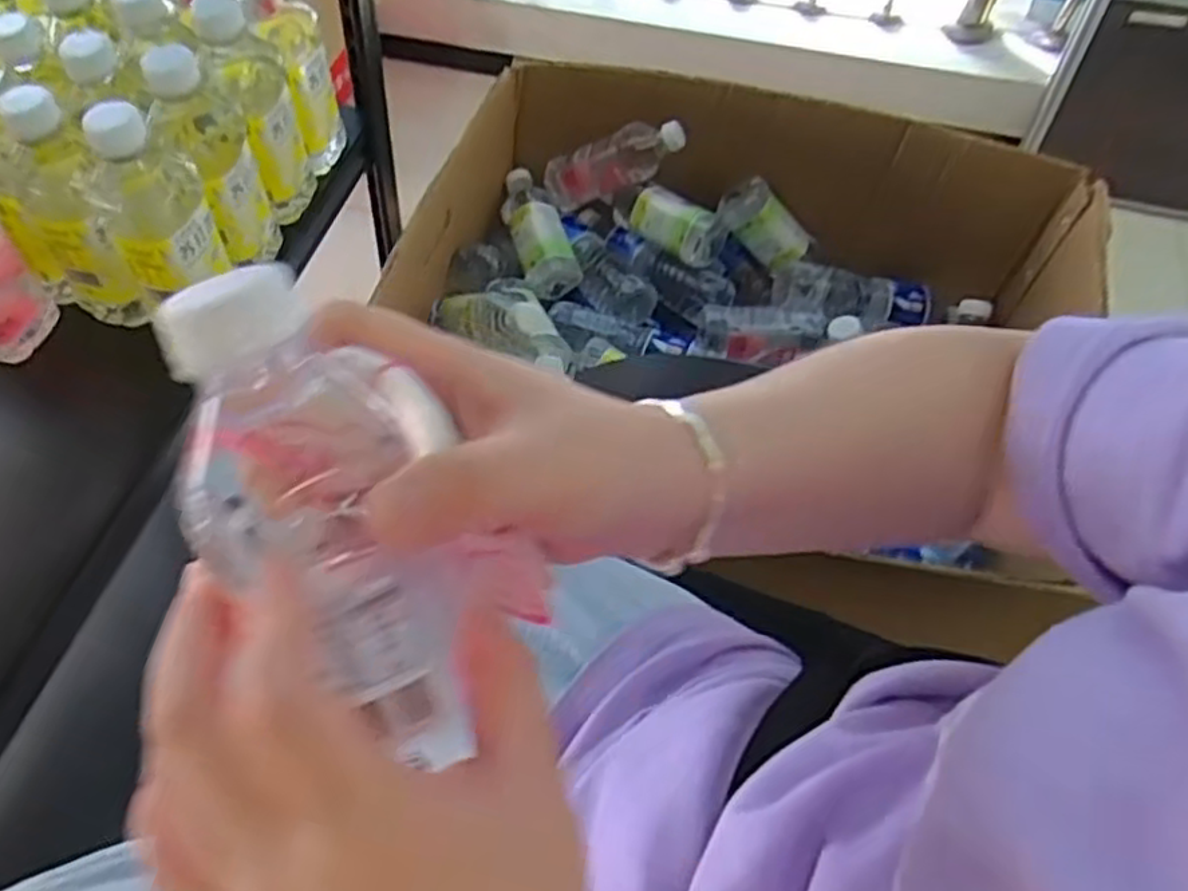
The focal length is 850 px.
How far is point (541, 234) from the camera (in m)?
0.979
